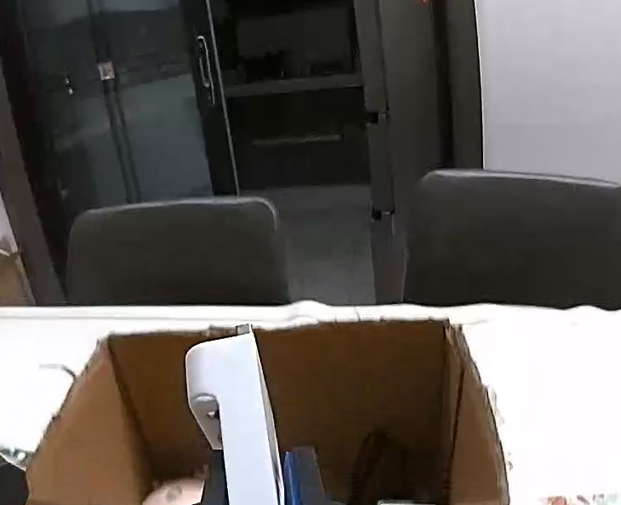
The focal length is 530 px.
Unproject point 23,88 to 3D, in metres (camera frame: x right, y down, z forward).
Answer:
(-0.973, -0.606, 1.573)

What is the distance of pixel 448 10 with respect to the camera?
4.047ft

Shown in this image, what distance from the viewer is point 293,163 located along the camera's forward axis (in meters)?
3.420

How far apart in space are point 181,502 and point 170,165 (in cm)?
144.0

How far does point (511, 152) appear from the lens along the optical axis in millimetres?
1327

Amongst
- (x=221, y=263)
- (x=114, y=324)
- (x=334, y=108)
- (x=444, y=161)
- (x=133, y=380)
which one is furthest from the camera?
(x=334, y=108)

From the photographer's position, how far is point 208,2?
1.392m

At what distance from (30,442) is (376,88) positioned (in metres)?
1.408

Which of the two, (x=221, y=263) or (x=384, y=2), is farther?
(x=384, y=2)

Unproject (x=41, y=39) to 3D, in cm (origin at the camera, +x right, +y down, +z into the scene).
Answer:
(-87.2, -75.1, 149.9)

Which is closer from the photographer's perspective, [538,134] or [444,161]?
[538,134]

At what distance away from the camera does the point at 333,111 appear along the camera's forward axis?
3.248m

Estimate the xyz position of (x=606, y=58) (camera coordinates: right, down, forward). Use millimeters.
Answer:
(788, -539, 1172)

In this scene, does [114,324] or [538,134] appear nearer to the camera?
[114,324]

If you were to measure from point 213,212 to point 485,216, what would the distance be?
40.5cm

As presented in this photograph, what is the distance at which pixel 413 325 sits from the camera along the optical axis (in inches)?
12.57

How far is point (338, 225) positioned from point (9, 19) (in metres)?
1.942

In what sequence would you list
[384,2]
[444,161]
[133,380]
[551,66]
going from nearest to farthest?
[133,380] → [551,66] → [384,2] → [444,161]

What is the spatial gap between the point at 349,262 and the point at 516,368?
6.295ft

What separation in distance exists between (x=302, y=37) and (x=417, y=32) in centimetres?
191.5

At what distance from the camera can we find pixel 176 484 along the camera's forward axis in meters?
0.338

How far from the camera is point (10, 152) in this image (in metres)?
1.608

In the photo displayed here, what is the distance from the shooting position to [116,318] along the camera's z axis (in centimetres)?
68.8
